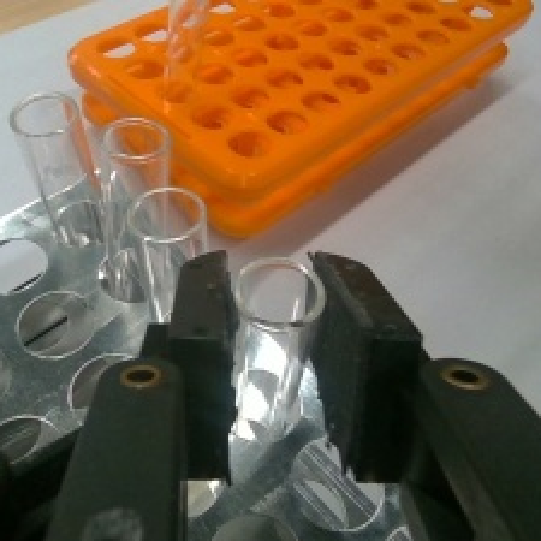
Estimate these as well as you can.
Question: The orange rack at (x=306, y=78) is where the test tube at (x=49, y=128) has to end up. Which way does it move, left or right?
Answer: Right

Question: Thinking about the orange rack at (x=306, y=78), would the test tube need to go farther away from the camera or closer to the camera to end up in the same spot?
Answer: Farther

